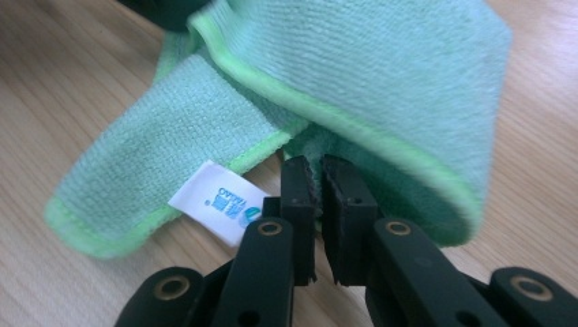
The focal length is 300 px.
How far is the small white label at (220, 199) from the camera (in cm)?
8.6
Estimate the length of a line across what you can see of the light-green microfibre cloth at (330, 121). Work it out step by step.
Actual size ≈ 12.0 cm
Edge pixels: (105, 130), (494, 116)
Apparent size = √((494 - 105)² + (130 - 116)²) = 389 px
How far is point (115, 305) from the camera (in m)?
0.104
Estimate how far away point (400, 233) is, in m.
0.065
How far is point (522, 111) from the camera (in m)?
0.130
